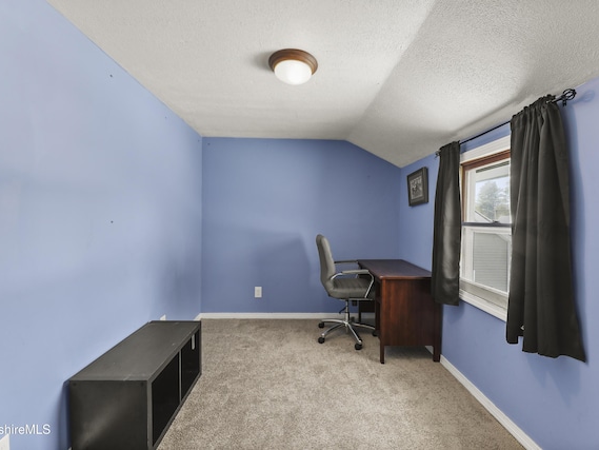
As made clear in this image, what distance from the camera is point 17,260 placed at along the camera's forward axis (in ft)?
3.76

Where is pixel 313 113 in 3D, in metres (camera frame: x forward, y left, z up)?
(2.58, -0.14, 1.11)

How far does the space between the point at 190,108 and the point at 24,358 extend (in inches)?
86.7

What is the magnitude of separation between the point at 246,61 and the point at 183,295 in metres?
2.39

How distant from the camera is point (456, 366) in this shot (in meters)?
2.17

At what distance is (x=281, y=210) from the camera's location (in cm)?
346

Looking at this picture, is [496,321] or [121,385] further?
[496,321]

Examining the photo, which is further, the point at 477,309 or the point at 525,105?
the point at 477,309

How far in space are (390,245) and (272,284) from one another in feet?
5.48

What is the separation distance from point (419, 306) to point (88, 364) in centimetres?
247

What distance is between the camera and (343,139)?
3.43 meters

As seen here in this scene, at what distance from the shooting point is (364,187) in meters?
3.47

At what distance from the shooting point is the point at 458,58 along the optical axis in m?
1.43

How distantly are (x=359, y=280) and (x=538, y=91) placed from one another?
222 cm

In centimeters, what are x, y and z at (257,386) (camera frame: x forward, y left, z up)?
(205, 33, -127)

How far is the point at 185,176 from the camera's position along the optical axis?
2972mm

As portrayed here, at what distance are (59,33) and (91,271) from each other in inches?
49.5

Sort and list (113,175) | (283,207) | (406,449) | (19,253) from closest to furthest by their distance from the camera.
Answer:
(19,253) → (406,449) → (113,175) → (283,207)

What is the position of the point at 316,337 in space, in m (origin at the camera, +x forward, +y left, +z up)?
(2.88, -0.20, -1.25)

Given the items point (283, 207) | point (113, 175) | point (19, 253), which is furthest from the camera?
point (283, 207)

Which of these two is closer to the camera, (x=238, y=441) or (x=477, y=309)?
(x=238, y=441)

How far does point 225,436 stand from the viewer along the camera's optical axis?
5.20 ft

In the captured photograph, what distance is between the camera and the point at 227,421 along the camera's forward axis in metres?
1.71
